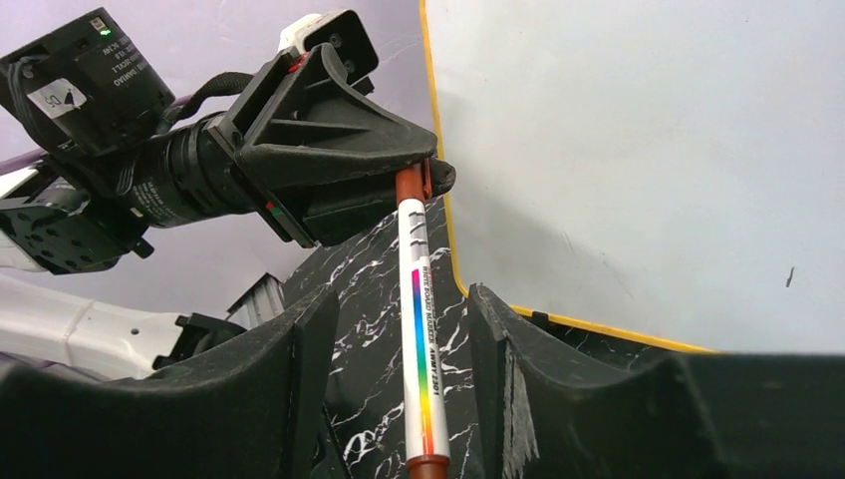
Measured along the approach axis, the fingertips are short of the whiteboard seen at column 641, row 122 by 13 centimeters.
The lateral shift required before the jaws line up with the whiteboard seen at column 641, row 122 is 14 centimeters to the right.
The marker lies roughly 6 centimeters from the fingertips.
